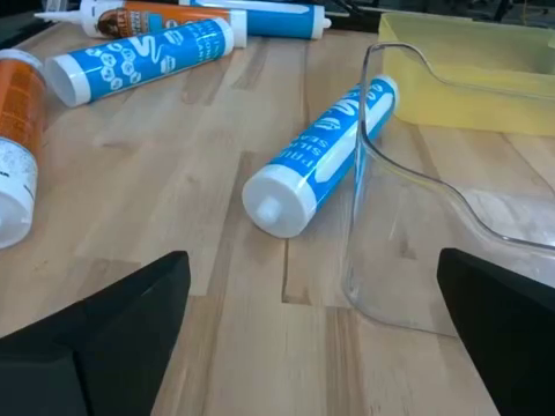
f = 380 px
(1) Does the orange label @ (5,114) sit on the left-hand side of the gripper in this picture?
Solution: yes
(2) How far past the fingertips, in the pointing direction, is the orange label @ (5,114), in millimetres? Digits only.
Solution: 175
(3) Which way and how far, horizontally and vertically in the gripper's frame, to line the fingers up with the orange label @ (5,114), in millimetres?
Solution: 212 left; 23 up
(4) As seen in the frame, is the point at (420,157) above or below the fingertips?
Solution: above
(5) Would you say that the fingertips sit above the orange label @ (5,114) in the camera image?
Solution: no
